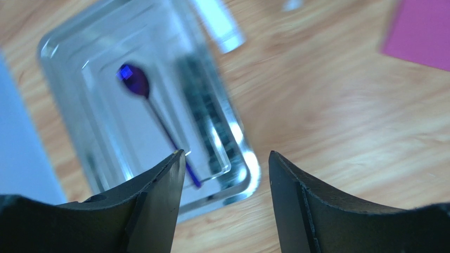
**Question:** Which way must you shift to be aligned with the purple spoon at (153,108): left or right? Return JSON.
**Answer:** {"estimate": "left"}

**Question:** Does the TCP fall short of the purple spoon at (153,108) after 10 cm along its heading? Return JSON.
**Answer:** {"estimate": true}

